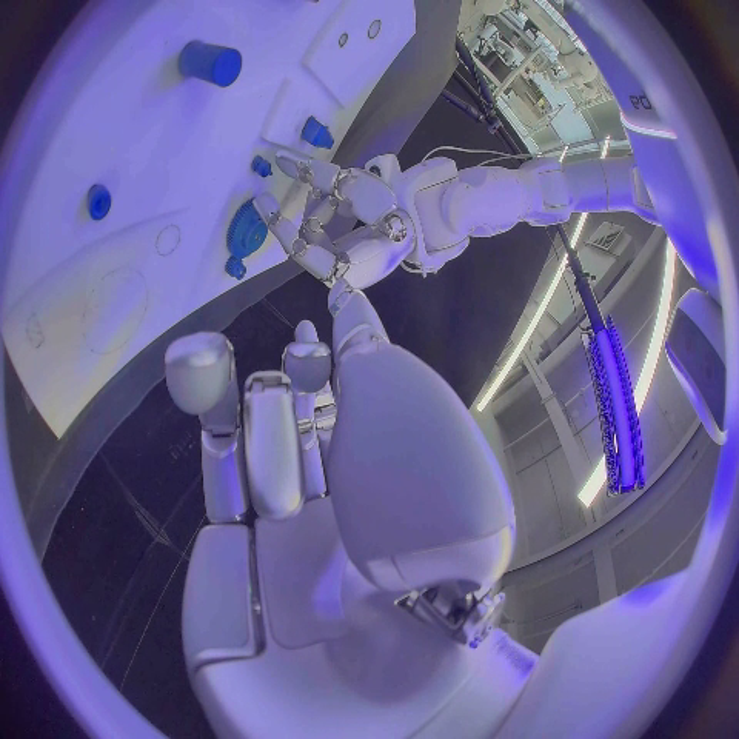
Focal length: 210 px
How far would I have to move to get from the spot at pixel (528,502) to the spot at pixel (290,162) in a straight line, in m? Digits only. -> 3.00
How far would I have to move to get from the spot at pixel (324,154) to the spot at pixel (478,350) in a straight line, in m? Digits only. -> 1.04
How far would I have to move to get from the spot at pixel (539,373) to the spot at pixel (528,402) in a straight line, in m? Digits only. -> 0.37
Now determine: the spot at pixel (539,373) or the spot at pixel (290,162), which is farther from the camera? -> spot at pixel (539,373)
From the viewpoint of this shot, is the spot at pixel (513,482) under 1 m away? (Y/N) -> N
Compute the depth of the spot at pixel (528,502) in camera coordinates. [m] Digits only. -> 1.80
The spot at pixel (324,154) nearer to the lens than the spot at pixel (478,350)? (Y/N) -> Y
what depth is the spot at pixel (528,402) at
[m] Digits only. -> 2.31
